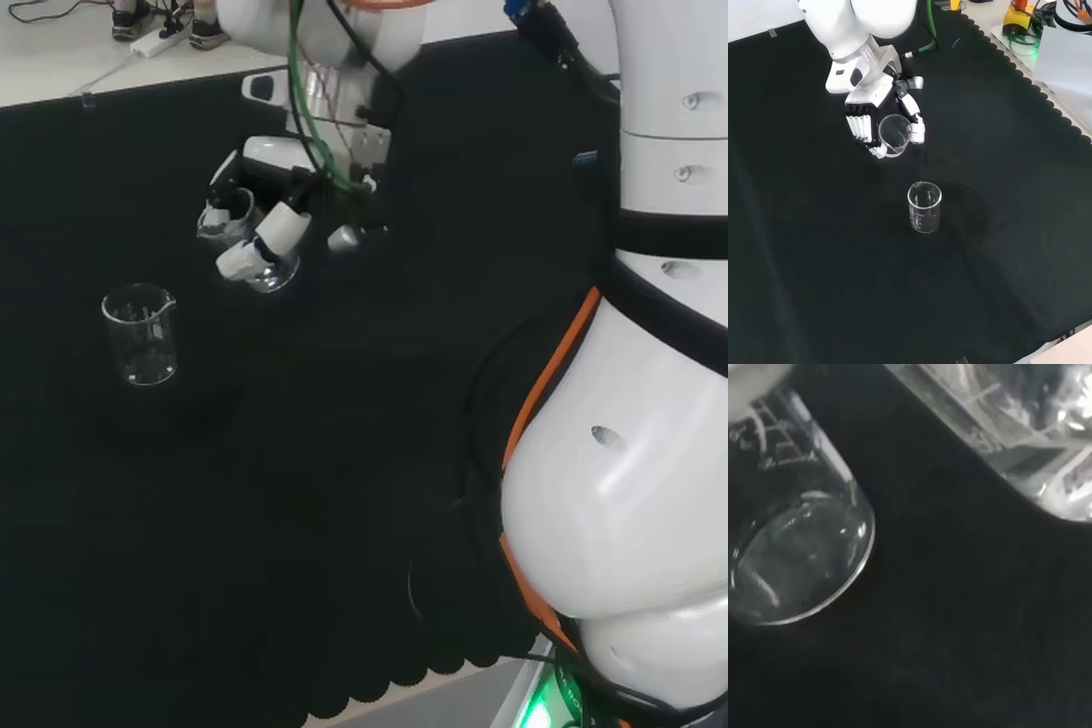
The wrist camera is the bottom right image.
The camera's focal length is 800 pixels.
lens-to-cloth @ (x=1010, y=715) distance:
0.216 metres
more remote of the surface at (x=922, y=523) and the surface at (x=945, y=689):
the surface at (x=922, y=523)
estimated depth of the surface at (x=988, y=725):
0.216 metres
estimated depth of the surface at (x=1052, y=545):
0.244 metres
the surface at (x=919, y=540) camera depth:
0.265 metres
